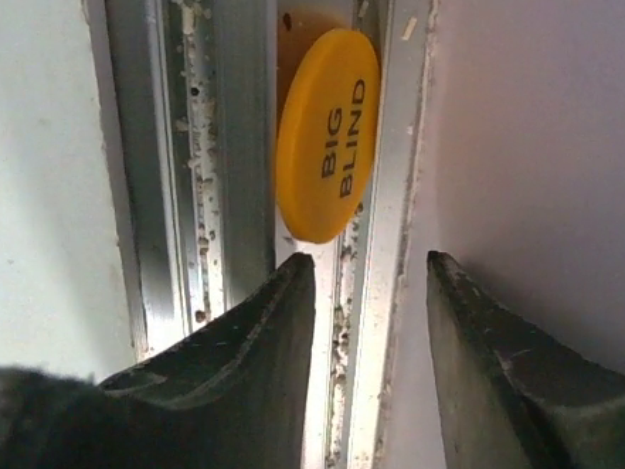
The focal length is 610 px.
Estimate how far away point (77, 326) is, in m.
0.101
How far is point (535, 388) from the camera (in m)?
0.069
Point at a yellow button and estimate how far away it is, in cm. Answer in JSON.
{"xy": [329, 111], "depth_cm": 12.9}
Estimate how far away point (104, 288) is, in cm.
9.9
